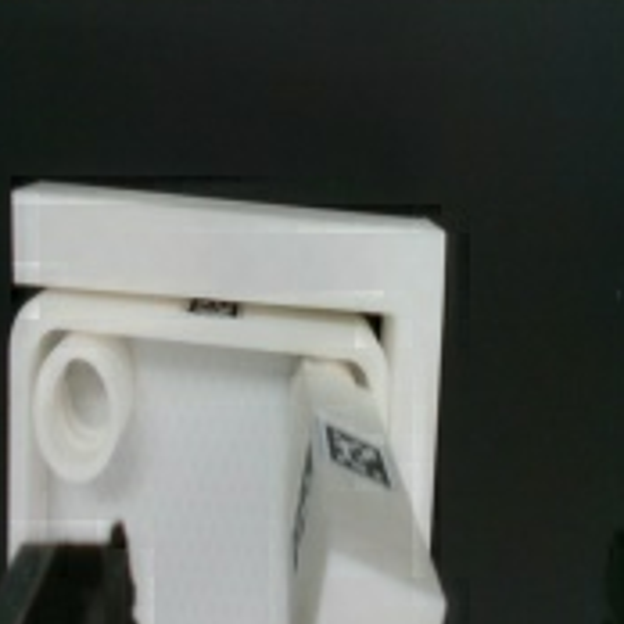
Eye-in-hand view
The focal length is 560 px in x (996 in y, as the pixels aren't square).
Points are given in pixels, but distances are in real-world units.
Could you work out the distance between pixel 536,338 and pixel 231,152? around 15.2 cm
Can the camera see the round socket right now? Reply YES or NO. YES
From the camera, how far is pixel 156,320? around 22.8 cm
